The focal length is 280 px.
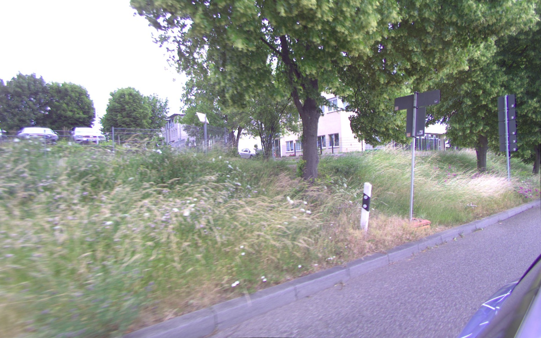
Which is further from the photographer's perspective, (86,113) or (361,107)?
(86,113)

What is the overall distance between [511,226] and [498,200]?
2649 mm

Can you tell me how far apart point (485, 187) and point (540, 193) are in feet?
25.8

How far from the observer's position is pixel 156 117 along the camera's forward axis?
1895 inches

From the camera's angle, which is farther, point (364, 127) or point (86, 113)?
point (86, 113)

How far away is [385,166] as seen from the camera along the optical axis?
1248cm

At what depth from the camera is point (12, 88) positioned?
4129cm

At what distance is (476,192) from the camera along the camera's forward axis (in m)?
8.29

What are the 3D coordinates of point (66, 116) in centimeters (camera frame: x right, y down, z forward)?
(-3181, -755, 4438)

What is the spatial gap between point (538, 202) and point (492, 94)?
16.1 ft

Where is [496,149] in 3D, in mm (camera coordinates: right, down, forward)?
(21494, -1511, 26156)

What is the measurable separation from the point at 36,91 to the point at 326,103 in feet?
176

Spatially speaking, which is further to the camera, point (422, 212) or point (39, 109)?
point (39, 109)

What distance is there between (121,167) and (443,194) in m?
9.20

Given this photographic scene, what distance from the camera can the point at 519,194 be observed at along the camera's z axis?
1092 cm

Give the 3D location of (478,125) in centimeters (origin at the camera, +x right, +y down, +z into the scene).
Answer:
(1052, -193, 1392)

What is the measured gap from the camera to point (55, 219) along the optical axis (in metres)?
4.31

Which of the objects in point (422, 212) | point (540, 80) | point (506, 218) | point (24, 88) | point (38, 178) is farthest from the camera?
point (24, 88)

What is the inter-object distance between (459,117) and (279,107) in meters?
9.46

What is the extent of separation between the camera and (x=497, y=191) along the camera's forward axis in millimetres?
8711

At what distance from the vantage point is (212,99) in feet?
20.7

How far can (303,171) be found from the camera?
7.66m

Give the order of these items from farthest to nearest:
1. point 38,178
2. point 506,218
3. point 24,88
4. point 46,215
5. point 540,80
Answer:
point 24,88, point 540,80, point 506,218, point 38,178, point 46,215
